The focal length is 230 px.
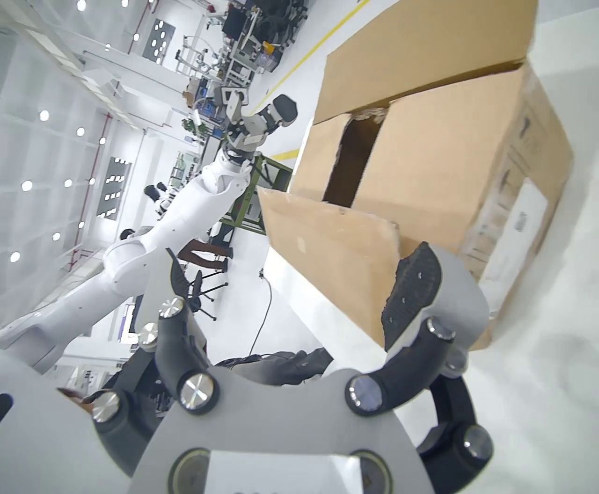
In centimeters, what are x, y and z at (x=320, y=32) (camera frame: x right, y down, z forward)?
(38.4, -270.5, 274.0)

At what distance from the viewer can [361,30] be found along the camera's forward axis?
0.971 ft

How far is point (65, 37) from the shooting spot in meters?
4.162

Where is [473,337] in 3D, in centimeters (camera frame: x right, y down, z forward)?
(6.1, 3.3, 7.0)

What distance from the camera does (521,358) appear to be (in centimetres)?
21.2

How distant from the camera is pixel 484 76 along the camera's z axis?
15.3cm

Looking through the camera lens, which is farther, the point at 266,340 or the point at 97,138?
the point at 97,138

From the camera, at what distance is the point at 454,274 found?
0.075 m

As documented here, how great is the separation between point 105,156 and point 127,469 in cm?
845.6

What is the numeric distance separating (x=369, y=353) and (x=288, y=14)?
5.075 meters

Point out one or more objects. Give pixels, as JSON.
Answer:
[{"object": "paper label", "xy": [519, 221]}]

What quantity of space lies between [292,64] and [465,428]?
4292mm

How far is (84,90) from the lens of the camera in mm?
5579

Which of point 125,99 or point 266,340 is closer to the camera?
point 266,340

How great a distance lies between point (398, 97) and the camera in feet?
0.773

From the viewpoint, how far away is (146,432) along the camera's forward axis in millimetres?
61

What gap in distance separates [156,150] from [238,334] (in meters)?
6.192

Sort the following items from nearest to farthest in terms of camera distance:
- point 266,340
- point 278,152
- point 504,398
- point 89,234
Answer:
point 504,398, point 266,340, point 278,152, point 89,234
